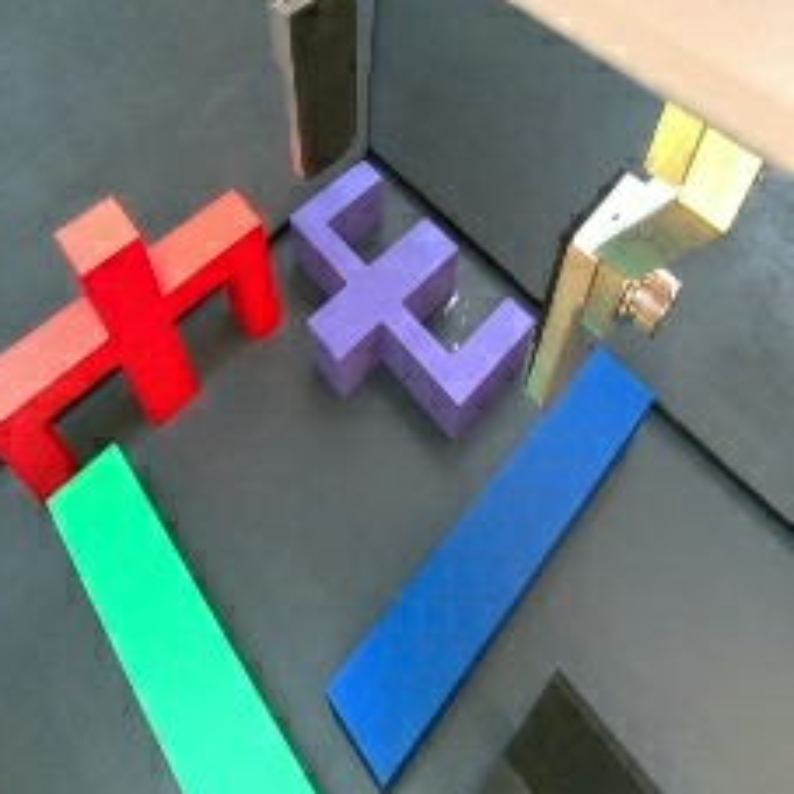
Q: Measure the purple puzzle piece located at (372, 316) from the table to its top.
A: As it sits, the purple puzzle piece located at (372, 316) is 3.0 cm tall.
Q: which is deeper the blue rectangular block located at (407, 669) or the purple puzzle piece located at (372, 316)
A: Seen from the camera, of the blue rectangular block located at (407, 669) and the purple puzzle piece located at (372, 316) the further one is the purple puzzle piece.
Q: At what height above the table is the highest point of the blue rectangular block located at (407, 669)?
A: The top of the blue rectangular block located at (407, 669) is 3.7 cm above the table.
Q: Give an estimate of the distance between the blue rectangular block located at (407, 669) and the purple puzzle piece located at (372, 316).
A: The actual distance between the blue rectangular block located at (407, 669) and the purple puzzle piece located at (372, 316) is close to 15.2 cm.
